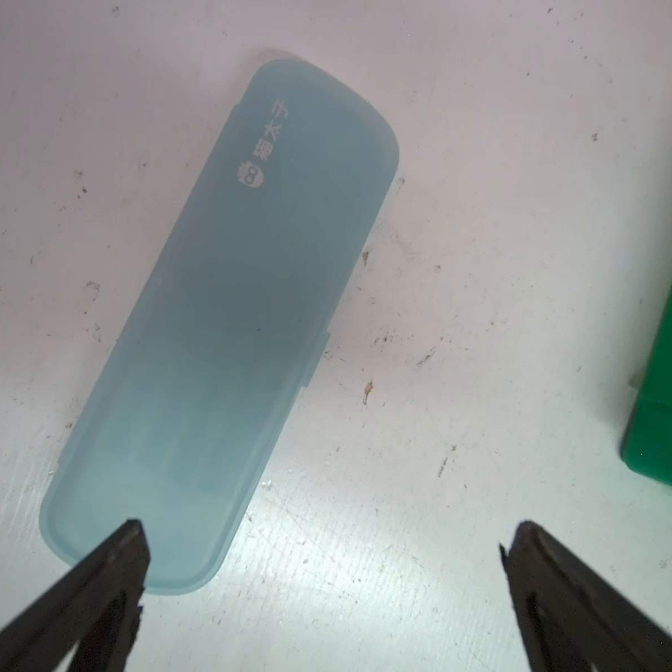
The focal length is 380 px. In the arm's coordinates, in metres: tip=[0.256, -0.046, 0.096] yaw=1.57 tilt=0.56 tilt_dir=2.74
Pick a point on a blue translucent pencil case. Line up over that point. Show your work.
Blue translucent pencil case: pixel (214, 358)
Spot straight below the gripper: (284, 451)
Offset right in the picture: about -0.031 m
Offset up in the picture: about 0.042 m
Picture right, in the arm's axes = (cos(yaw), sin(yaw)) = (cos(1.57), sin(1.57)) = (0.001, 1.000)
Picture up, in the arm's axes = (-sin(yaw), cos(yaw)) = (-1.000, 0.001)
Move = offset right * picture right + offset up * picture up = -0.031 * (0.001, 1.000) + 0.042 * (-1.000, 0.001) = (-0.042, -0.031) m
Target = tip + move = (0.256, -0.046) + (-0.042, -0.031) = (0.214, -0.077) m
Distance to move = sqrt((-0.042)^2 + (-0.031)^2) = 0.052 m
Lined up before moving (within 0.02 m)? 0.052 >= 0.02, so no
